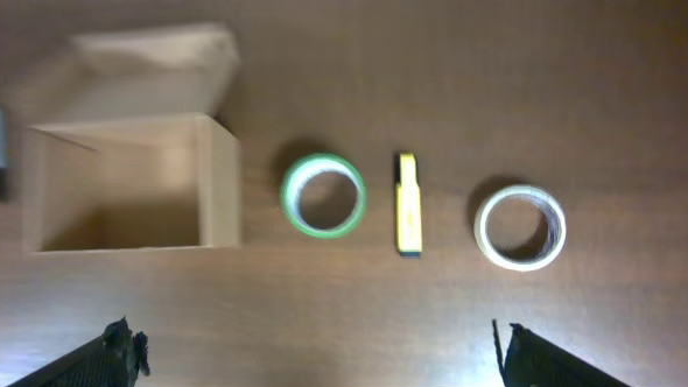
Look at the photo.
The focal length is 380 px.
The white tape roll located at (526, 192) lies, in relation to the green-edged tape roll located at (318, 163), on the right side of it in the image.
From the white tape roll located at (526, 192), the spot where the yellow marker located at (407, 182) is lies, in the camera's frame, 12.8 centimetres to the left, 1.3 centimetres up and 1.9 centimetres forward.
